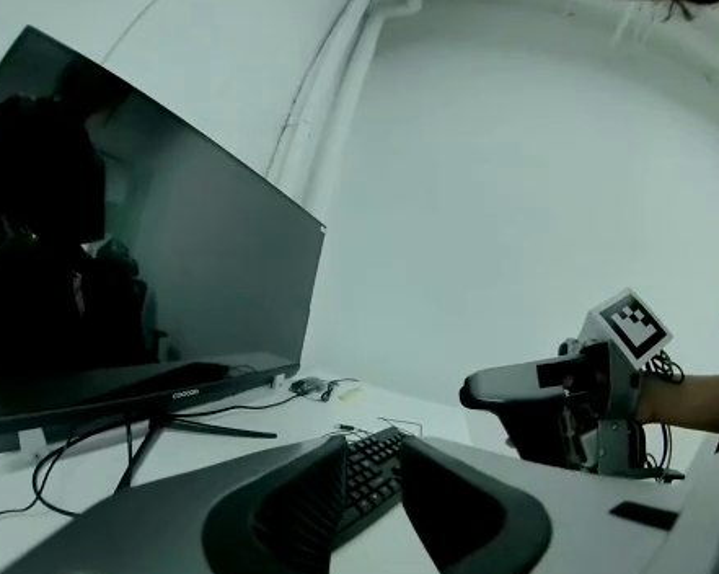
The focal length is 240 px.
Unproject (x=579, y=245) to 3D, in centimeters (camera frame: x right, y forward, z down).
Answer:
(88.7, 79.7, -19.1)

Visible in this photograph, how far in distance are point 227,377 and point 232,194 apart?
301 mm

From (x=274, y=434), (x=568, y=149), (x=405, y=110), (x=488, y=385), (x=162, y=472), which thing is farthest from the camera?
(x=405, y=110)

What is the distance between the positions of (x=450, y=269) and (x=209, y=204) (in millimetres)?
841

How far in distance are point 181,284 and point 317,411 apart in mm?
456

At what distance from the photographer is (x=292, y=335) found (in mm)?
556

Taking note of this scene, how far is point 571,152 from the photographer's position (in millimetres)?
848

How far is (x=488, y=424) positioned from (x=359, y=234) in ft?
3.148

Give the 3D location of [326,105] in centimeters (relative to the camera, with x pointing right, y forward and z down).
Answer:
(-14.2, 93.7, -77.6)

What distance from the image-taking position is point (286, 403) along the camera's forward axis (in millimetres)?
587

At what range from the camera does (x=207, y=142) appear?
0.291 m

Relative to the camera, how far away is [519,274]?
85.7 centimetres

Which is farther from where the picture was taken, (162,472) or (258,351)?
(258,351)

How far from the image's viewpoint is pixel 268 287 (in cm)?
46.0

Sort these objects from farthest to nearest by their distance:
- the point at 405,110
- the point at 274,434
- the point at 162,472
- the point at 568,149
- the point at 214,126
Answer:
the point at 405,110
the point at 568,149
the point at 214,126
the point at 274,434
the point at 162,472

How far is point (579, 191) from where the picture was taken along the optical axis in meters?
0.820

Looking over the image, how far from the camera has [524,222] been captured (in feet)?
2.874

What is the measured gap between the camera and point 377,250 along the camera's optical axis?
40.57 inches

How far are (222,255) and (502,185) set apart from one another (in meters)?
1.058

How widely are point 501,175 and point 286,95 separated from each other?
2.890ft

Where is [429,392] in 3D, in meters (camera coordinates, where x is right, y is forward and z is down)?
(0.273, 0.884, 0.409)

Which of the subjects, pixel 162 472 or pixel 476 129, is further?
pixel 476 129

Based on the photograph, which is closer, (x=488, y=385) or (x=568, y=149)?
(x=488, y=385)
